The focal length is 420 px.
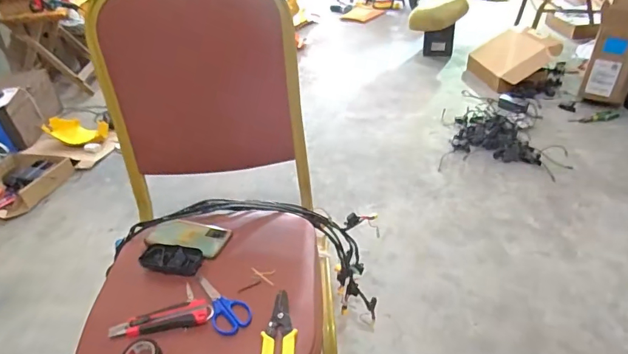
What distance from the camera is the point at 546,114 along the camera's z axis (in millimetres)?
1789

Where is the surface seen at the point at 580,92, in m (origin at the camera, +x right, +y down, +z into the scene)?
(1.162, -0.369, 1.832)

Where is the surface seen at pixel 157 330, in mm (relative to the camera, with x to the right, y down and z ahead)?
(-240, 235, 645)

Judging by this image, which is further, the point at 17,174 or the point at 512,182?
the point at 17,174

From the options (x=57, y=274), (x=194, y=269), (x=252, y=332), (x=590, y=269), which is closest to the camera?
(x=252, y=332)

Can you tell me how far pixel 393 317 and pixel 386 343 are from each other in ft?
0.249

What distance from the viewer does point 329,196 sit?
152.2cm

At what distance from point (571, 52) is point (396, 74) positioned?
36.01 inches

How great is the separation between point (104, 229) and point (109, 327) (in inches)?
39.03

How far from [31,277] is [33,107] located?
1008 mm

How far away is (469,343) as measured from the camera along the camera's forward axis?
1053 mm

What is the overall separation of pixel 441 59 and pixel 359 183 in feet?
3.891

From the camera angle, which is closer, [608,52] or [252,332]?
[252,332]

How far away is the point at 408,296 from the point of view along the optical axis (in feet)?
3.810

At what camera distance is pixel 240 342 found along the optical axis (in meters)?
0.624

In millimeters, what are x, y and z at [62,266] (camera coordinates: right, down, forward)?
(-846, 299, 1415)

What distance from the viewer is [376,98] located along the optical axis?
2.194 meters

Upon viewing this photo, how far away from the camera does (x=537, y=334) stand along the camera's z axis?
106.0 cm

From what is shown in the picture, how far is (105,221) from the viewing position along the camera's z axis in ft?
5.155

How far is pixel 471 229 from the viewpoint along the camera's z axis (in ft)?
4.506

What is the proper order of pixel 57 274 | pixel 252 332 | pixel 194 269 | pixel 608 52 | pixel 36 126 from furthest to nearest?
pixel 36 126
pixel 608 52
pixel 57 274
pixel 194 269
pixel 252 332

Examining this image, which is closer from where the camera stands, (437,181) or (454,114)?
(437,181)

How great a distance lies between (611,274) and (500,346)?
0.427 metres
